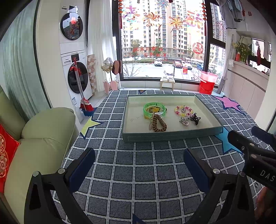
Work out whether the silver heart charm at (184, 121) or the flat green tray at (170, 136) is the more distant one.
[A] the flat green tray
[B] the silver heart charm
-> [B]
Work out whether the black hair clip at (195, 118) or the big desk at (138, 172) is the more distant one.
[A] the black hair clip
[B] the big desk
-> [A]
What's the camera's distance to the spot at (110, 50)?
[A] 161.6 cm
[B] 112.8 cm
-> [A]
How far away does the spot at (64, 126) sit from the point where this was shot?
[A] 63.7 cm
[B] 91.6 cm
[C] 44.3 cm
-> [C]
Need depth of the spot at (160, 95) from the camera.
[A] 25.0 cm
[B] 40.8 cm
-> [B]
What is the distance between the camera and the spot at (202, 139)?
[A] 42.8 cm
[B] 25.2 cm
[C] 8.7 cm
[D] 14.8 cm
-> [B]
